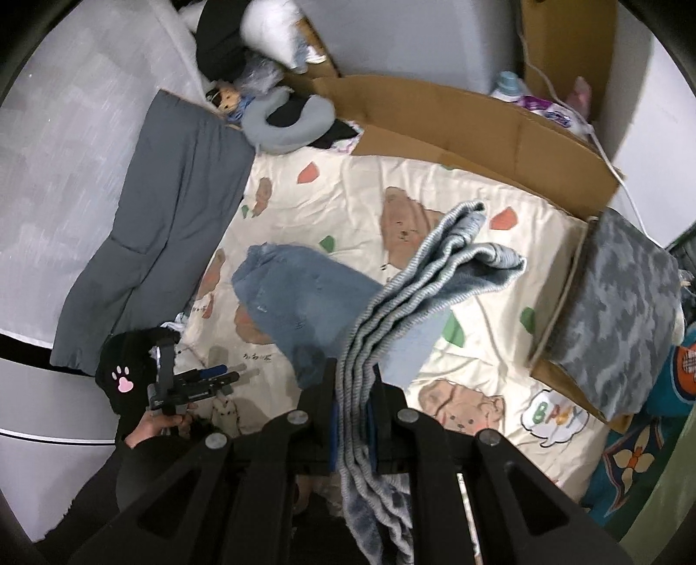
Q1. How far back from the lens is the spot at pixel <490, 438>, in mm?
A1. around 64 millimetres

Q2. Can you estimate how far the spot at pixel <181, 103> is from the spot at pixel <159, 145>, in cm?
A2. around 15.1 centimetres

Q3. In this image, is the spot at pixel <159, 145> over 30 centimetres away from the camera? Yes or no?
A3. yes

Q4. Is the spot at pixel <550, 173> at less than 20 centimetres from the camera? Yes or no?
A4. no

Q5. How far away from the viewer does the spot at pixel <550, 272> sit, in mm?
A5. around 456 millimetres

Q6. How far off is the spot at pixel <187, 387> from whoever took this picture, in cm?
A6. around 34.6 centimetres

